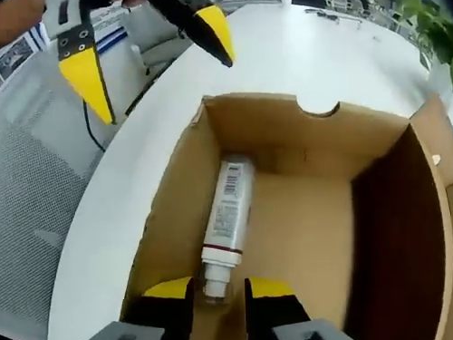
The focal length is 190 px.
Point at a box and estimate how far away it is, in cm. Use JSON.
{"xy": [361, 213], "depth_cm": 13.7}
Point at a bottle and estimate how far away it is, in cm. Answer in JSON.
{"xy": [232, 198], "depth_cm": 14.2}
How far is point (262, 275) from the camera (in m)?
0.14
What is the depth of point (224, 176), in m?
0.15
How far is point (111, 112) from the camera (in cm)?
8.4
